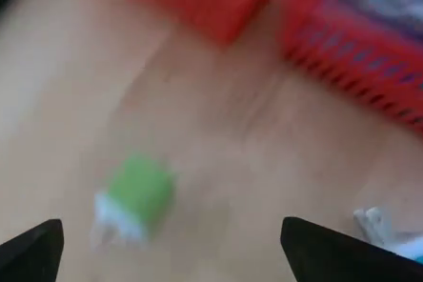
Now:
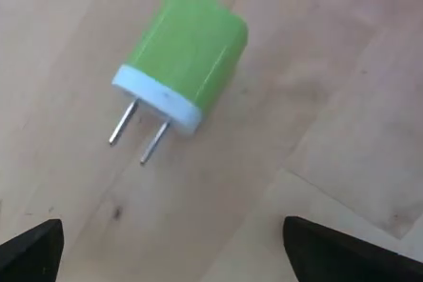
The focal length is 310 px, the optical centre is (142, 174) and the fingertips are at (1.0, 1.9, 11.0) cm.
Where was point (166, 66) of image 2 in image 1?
[123, 196]
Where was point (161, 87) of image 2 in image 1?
[121, 208]
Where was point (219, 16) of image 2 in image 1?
[153, 171]
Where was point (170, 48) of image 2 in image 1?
[126, 187]
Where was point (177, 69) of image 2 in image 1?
[129, 199]
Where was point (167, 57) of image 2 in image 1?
[124, 193]
